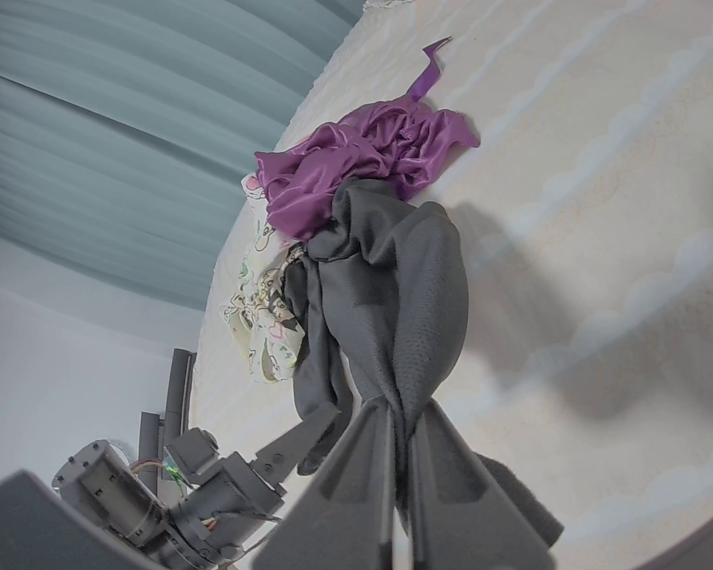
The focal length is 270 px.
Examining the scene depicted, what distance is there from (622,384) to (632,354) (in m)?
0.013

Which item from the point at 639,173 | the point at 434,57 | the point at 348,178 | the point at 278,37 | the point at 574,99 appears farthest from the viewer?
the point at 278,37

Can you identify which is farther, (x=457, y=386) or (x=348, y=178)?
(x=348, y=178)

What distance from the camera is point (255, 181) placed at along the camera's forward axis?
31.7cm

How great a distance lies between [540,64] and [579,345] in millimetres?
199

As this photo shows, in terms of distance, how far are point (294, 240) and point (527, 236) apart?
225 mm

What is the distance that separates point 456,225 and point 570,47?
164 millimetres

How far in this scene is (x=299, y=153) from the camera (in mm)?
260

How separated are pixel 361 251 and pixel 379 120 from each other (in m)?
0.135

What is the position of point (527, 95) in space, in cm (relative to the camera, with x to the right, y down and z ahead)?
(11.9, -13.4, 14.2)

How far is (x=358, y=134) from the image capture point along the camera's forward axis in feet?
0.749

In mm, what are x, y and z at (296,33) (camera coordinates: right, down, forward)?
(-320, -1142, 952)

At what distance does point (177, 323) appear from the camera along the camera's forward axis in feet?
8.344

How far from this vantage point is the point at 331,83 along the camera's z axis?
2.116 feet

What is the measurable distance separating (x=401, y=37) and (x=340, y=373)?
1.678ft

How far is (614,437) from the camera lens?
7.6 cm

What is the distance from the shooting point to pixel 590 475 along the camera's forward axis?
79 millimetres

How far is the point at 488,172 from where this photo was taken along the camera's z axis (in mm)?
162

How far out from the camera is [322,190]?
0.685ft

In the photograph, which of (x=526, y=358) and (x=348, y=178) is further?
(x=348, y=178)

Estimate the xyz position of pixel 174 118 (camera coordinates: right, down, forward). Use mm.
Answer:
(-1031, -870, 1196)

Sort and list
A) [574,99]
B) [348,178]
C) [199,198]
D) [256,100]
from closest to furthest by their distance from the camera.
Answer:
[574,99]
[348,178]
[256,100]
[199,198]

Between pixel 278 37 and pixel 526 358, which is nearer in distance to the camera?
pixel 526 358
